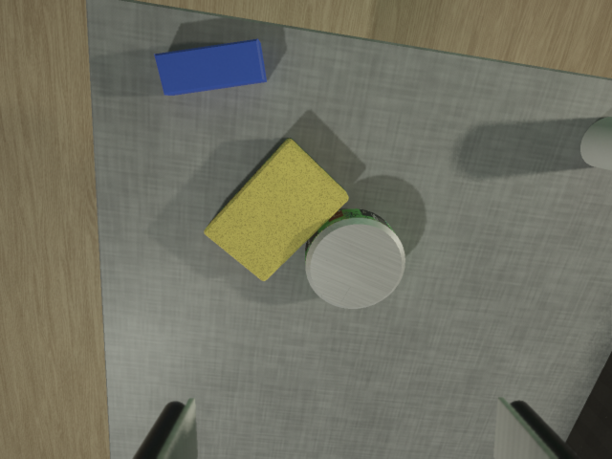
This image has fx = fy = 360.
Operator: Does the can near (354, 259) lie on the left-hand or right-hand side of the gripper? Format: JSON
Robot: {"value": "right"}
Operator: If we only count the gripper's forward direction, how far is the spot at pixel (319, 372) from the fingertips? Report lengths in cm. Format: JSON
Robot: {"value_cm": 27}
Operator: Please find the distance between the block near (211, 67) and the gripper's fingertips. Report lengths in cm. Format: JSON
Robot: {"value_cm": 25}
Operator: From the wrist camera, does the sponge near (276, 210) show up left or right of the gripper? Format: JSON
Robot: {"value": "left"}
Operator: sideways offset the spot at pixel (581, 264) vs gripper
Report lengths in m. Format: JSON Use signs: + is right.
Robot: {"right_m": 0.25}
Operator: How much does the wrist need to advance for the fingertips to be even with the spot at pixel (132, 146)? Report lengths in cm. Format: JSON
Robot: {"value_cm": 22}
